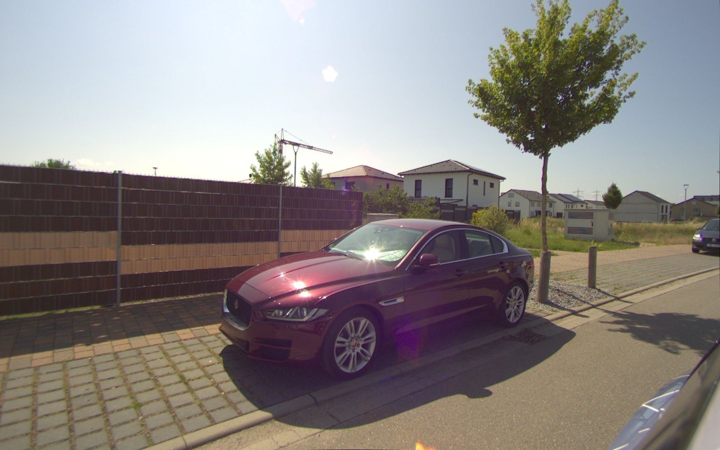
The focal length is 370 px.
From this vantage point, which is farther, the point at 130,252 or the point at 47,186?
the point at 130,252

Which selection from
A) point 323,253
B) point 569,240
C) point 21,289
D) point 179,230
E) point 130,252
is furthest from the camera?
point 569,240

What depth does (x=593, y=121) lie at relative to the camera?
7.30 metres

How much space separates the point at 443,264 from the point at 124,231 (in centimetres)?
447

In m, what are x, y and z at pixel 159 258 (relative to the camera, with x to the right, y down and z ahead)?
(-2.97, 0.55, 5.66)

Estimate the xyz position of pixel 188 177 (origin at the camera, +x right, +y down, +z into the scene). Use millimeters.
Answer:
(-2625, -659, 5860)

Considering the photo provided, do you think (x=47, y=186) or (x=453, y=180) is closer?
(x=47, y=186)

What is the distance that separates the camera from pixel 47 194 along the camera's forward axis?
4.79m

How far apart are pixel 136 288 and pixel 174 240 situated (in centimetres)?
83

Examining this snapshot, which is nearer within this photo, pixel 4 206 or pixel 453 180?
pixel 4 206

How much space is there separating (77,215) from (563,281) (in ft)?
29.9

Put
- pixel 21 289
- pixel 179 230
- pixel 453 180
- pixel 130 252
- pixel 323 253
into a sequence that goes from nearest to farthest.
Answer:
1. pixel 323 253
2. pixel 21 289
3. pixel 130 252
4. pixel 179 230
5. pixel 453 180

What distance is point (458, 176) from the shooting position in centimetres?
4392

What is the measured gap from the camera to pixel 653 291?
781cm

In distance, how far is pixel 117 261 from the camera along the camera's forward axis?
5315 mm

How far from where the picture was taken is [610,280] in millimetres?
8610

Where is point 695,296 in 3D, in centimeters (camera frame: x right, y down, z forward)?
(669, 144, 732)

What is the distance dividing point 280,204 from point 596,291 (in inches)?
250

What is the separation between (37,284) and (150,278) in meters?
1.30

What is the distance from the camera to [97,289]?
517 centimetres

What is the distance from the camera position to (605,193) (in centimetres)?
5001

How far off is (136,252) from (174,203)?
865 millimetres

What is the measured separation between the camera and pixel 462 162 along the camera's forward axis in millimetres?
47726
